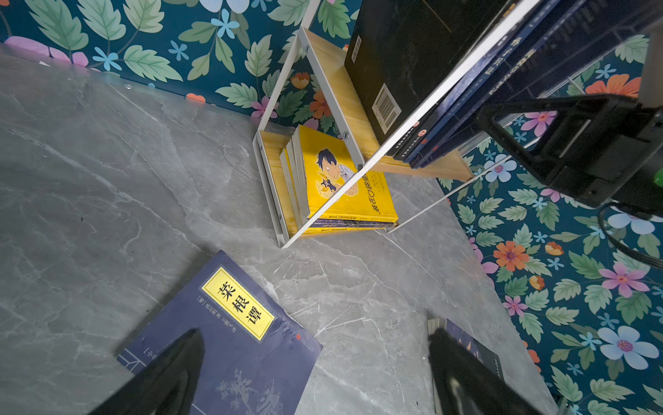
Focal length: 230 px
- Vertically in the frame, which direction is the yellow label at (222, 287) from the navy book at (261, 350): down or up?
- up
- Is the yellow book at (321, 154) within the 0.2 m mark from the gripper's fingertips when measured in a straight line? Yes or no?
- no
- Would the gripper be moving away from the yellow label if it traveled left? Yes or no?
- no
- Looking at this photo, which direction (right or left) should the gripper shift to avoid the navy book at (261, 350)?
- right
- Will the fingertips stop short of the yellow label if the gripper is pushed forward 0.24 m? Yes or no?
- no
